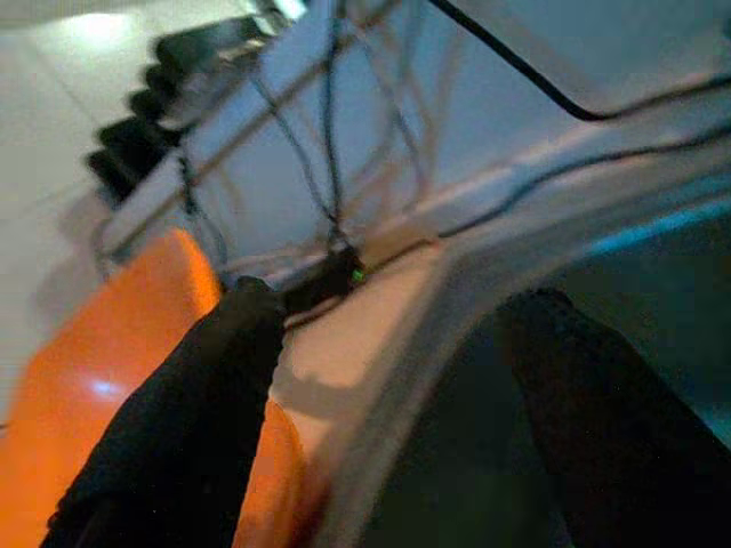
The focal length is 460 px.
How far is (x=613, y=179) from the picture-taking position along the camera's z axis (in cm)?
33.0

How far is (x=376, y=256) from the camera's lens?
0.497 meters

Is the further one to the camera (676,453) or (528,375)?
(528,375)

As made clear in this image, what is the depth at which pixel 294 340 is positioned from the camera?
47.9 centimetres

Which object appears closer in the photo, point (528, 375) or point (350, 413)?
point (528, 375)

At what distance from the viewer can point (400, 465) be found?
25.4 centimetres

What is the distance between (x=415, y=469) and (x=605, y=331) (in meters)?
0.205

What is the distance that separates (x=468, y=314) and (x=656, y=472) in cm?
25.9

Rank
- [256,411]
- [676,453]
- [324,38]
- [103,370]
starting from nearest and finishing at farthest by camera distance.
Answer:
[676,453] < [256,411] < [103,370] < [324,38]

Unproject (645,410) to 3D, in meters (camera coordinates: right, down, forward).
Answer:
(0.041, 0.021, 0.065)

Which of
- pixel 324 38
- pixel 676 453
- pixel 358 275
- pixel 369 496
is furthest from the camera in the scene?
pixel 358 275

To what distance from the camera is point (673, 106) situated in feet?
0.989

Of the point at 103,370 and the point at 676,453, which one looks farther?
the point at 103,370

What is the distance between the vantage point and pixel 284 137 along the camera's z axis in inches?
18.12

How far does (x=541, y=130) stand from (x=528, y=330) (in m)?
0.313

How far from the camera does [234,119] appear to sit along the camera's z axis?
1.566 ft

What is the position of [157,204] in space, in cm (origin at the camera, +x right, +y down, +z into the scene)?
(-29.9, -8.8, 65.7)

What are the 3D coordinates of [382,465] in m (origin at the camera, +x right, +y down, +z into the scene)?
(0.009, 0.109, 0.250)

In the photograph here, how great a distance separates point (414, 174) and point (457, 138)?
58 millimetres

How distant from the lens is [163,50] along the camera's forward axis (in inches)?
21.76

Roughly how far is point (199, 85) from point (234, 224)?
21.1 centimetres

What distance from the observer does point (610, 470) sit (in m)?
0.066

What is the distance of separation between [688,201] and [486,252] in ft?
0.461
